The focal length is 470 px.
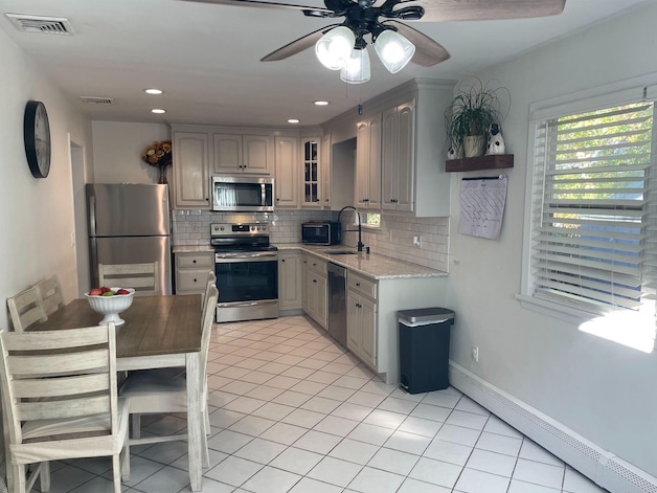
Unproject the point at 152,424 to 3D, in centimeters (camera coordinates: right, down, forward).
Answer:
(-117, 118, 313)

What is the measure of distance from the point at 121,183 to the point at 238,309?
1.92 metres

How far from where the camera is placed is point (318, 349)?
4.67 meters

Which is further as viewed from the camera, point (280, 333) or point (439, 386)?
point (280, 333)

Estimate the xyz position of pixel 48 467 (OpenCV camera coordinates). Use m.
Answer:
(-1.45, 1.15, 2.44)

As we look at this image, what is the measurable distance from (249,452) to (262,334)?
2.42 m

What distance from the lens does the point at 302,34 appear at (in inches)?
104

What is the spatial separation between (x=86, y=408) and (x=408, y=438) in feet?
6.09

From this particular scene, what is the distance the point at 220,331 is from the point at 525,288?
3.43 m

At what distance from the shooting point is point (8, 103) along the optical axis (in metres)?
2.63

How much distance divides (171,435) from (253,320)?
2.85 metres

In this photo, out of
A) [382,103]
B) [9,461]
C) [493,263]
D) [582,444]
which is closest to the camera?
[9,461]

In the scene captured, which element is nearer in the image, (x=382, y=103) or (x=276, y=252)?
(x=382, y=103)

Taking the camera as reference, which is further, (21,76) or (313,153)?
(313,153)

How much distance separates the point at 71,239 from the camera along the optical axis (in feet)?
13.2

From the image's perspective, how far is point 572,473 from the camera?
254cm

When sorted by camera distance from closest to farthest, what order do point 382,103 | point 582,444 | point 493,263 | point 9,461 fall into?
1. point 9,461
2. point 582,444
3. point 493,263
4. point 382,103

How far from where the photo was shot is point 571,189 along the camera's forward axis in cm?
266

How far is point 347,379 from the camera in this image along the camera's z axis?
153 inches

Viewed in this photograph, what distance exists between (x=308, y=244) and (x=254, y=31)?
3.70m

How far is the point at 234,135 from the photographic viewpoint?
5.77 m

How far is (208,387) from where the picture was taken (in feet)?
12.2

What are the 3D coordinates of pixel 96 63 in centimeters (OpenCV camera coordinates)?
(-156, -123, 317)
